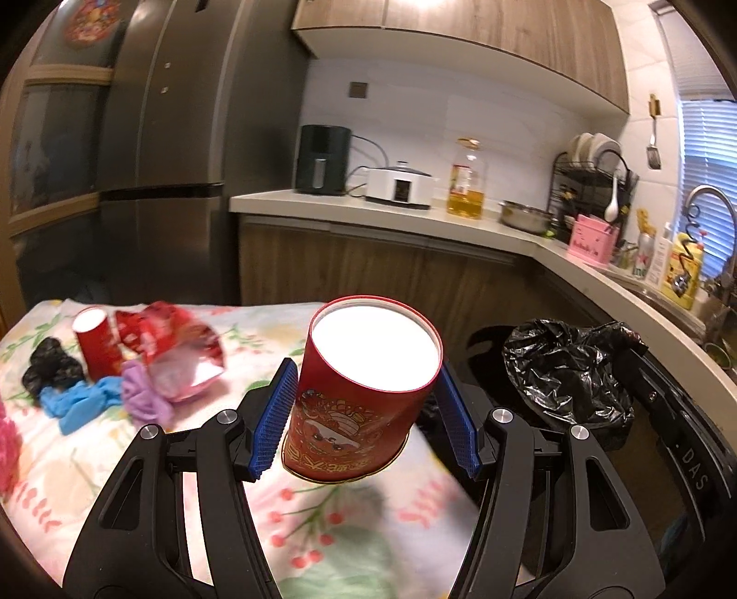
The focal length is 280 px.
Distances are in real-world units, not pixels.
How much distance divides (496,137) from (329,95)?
2.765 feet

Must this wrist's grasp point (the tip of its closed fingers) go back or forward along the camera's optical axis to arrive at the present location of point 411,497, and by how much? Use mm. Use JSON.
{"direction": "forward", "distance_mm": 73}

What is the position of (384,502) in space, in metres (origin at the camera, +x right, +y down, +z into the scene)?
(0.016, 0.183, 0.195)

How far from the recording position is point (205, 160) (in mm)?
650

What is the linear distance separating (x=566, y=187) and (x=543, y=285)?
2.614 feet

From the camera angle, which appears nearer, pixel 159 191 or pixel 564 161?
pixel 159 191

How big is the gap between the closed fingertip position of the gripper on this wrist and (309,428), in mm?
41

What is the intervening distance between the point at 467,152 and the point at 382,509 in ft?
3.862

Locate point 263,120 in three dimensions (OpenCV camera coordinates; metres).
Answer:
(-0.382, -0.650, 0.859)

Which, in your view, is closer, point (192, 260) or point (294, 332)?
point (294, 332)

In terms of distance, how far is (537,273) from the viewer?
29.09 inches

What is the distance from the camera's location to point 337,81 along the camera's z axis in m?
1.095

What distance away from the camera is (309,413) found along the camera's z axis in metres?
0.099

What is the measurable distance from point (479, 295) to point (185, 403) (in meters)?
0.831

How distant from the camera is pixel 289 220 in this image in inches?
32.66

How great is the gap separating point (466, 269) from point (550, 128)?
3.412 feet

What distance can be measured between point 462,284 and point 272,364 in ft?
2.156

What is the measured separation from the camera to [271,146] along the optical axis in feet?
3.220

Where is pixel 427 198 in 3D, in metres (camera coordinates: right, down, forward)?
(0.241, -0.370, 1.033)

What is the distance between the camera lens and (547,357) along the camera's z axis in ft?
0.428

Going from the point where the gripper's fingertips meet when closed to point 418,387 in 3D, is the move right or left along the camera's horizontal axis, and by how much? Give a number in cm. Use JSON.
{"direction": "right", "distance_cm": 1.8}

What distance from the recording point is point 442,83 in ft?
3.426

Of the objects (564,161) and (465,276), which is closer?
(465,276)

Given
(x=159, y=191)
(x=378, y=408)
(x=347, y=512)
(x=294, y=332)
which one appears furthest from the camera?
(x=159, y=191)

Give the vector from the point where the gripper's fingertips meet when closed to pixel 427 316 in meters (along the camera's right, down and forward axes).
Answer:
(0.201, 0.040, 0.766)

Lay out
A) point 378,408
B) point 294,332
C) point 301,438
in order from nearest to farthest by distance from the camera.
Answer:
point 378,408
point 301,438
point 294,332

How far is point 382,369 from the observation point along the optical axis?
0.092 meters
